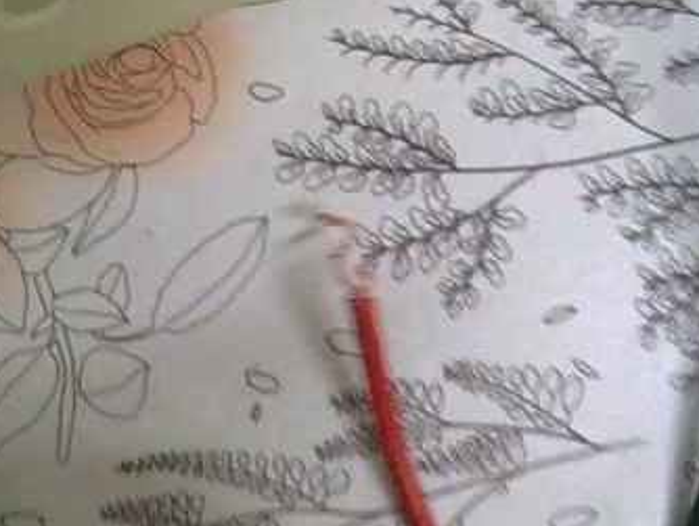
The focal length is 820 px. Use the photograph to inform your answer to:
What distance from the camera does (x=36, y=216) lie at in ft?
0.338

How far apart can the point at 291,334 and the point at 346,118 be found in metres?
0.032

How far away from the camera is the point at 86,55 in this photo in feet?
0.332

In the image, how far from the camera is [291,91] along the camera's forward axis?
0.115 m

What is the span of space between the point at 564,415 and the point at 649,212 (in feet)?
0.107

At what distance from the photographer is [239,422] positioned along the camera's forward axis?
0.337ft

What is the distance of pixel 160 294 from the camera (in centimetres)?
10.4

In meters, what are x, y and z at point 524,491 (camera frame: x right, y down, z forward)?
(0.022, 0.030, 0.109)

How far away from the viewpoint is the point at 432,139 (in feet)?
0.389

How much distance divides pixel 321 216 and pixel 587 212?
1.50 inches

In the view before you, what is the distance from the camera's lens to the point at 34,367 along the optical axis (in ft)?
0.323

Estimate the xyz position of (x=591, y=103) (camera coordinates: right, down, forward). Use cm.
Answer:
(3.5, -2.3, 12.6)

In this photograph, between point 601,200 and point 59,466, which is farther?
point 601,200

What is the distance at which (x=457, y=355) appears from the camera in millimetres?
112

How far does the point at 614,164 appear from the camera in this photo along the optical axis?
12.4 cm

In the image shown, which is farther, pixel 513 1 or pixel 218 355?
pixel 513 1

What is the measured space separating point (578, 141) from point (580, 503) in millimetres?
51

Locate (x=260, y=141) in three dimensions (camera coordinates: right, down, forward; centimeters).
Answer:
(-1.2, -1.7, 11.3)

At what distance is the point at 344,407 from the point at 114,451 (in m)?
0.030

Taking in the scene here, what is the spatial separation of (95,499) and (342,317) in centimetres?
3.9
